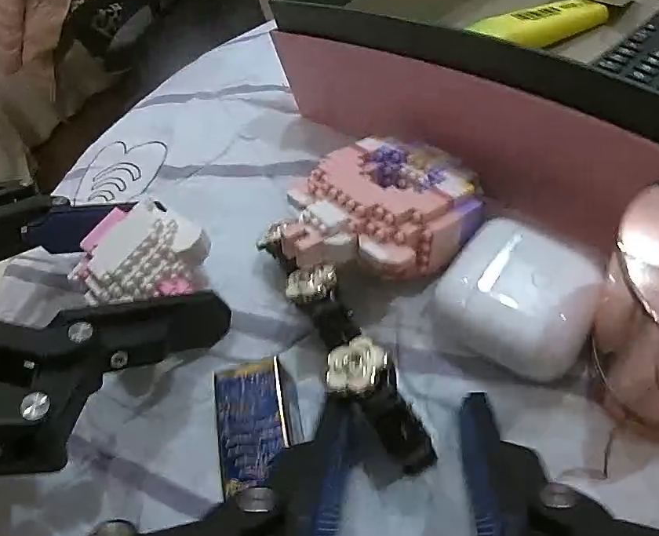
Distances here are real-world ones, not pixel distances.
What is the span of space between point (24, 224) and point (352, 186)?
0.128m

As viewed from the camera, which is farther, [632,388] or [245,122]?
[245,122]

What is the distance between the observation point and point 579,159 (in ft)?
0.378

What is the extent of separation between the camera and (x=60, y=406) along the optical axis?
0.096 meters

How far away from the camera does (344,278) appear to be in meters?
0.154

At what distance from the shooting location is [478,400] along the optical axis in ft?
0.351

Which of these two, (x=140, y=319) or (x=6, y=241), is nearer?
(x=140, y=319)

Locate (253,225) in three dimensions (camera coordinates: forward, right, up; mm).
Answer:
(180, -29, 16)

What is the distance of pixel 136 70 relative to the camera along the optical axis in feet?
5.009

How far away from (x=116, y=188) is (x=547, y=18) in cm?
22.6

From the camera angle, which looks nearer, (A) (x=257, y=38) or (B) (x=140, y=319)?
(B) (x=140, y=319)

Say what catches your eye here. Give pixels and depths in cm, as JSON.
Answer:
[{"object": "blue box", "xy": [256, 425], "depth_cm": 11.9}, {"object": "black flowered hair clip", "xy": [358, 370], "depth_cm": 11.2}]

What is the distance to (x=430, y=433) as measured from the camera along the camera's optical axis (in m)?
0.117

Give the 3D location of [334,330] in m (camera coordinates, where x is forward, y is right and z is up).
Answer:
(0.127, 0.001, -0.016)

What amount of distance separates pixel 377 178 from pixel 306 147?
69mm

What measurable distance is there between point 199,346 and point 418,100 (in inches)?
4.12

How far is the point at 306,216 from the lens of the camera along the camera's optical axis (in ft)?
0.450

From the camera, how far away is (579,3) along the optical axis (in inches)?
7.92
